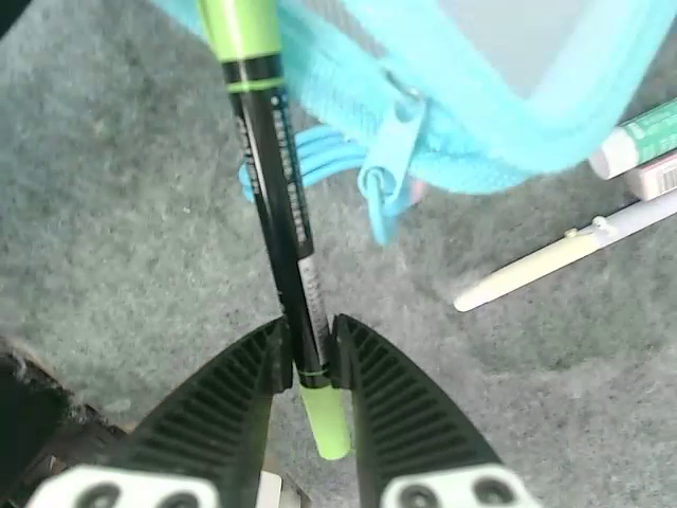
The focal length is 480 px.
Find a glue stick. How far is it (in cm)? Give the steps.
Pixel: (645, 137)
Opposite edges: (628, 120), (647, 160)
Size in the image = √((647 - 628)² + (160 - 120)²) = 44 px
True size ≈ 1.9 cm
Depth = focal length · true size / size in the image = 480 · 1.9 / 44 = 20.7 cm
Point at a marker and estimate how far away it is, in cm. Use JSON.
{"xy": [240, 26], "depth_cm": 9.0}
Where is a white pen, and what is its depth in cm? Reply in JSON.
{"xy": [605, 232], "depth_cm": 23.0}
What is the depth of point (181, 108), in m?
0.21
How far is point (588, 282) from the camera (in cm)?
24.3
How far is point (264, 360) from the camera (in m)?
0.11
